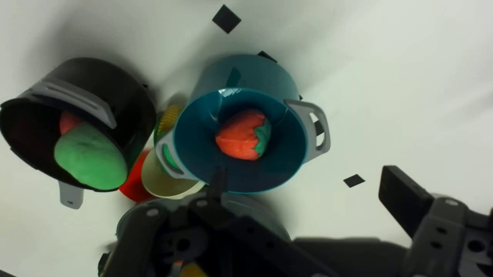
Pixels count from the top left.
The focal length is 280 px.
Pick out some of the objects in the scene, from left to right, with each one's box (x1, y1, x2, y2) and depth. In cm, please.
black pot: [0, 58, 156, 191], 23.1 cm
blue pot: [155, 55, 330, 194], 21.4 cm

